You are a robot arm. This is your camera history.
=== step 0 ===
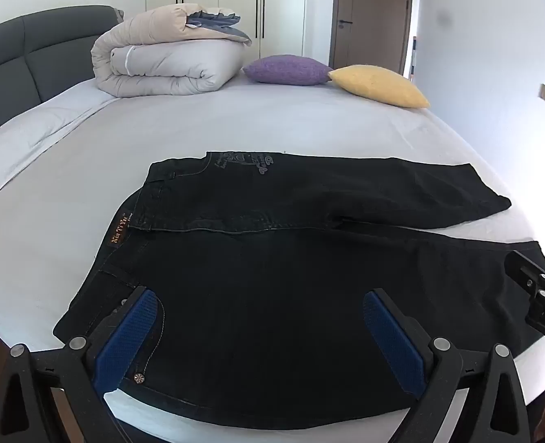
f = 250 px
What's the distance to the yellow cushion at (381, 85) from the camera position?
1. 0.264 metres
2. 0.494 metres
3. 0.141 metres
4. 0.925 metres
4.
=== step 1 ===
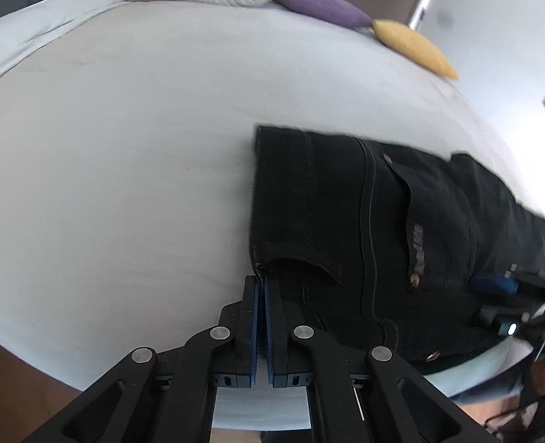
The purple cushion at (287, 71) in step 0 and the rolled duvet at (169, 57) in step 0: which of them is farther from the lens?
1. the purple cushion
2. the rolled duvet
1.
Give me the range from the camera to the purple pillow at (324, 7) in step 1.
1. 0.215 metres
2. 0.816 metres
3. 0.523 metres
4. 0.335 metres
2.
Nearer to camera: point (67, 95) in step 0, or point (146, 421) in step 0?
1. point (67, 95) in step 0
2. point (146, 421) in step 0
2.
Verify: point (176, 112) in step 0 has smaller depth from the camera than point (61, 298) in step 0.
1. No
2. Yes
1.
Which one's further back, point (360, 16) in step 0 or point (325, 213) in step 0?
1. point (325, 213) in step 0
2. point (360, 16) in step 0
2.
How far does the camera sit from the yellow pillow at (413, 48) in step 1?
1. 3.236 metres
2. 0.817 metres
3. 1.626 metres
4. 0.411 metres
2.
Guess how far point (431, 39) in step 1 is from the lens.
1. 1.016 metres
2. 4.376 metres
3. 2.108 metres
3.
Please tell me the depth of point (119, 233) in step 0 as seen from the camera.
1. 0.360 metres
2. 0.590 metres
1.
